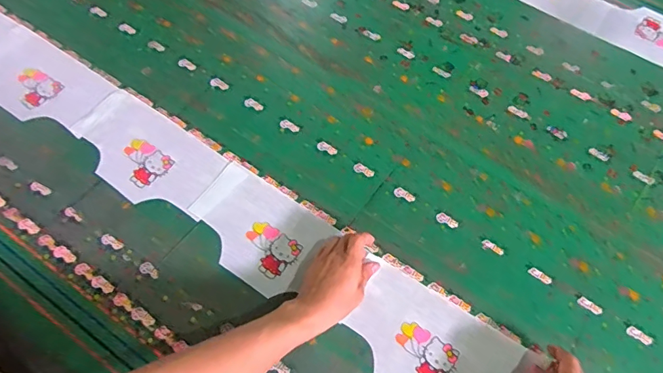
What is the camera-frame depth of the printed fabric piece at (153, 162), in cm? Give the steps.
Edge pixels: (86, 122), (210, 209)
True span across the line of sight ≈ 23.9 cm
Apparent span = √((210 − 86)² + (209 − 122)²) = 151 px
Focal length ≈ 450 px
Depth = focal length × true span ÷ apparent span = 450 × 23.9 ÷ 151 = 71.2 cm
